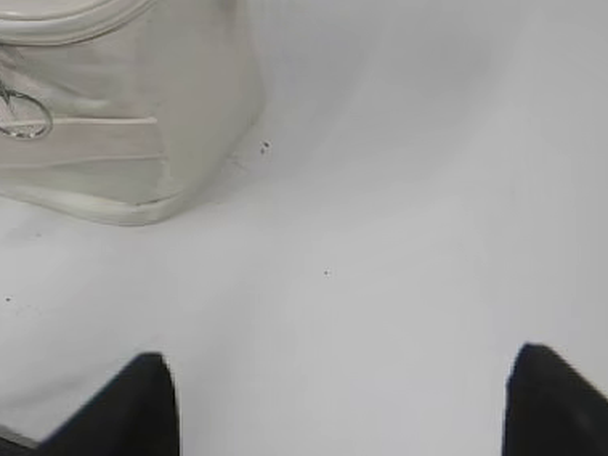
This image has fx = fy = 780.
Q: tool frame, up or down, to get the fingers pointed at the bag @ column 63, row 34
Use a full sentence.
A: In the gripper frame, pointing straight at the bag @ column 63, row 34 requires the gripper to move up.
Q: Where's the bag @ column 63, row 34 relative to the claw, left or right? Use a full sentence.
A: The lateral correction needed for the bag @ column 63, row 34 is to the left.
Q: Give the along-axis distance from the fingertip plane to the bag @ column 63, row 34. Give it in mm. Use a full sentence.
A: The along-axis distance from the fingertips to the bag @ column 63, row 34 works out to 227 mm.
